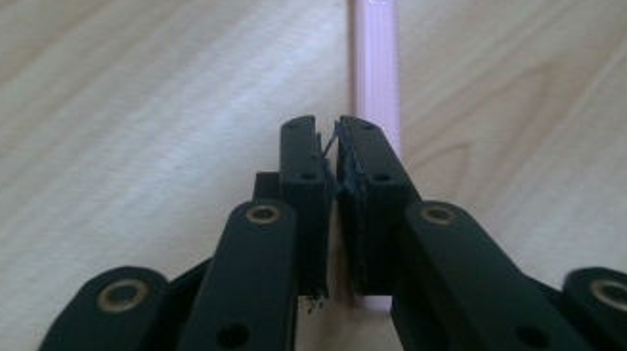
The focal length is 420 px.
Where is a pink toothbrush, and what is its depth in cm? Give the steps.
Position in the image: (375, 52)
Edge pixels: (352, 43), (396, 42)
Size in the image = √((396 - 352)² + (43 - 42)²) = 44 px
Actual size ≈ 1.4 cm
Distance from the camera = focal length × actual size / size in the image = 420 × 1.4 / 44 = 13.4 cm
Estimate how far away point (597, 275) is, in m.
0.061
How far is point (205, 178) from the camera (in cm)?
11.3
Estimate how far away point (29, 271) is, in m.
0.104
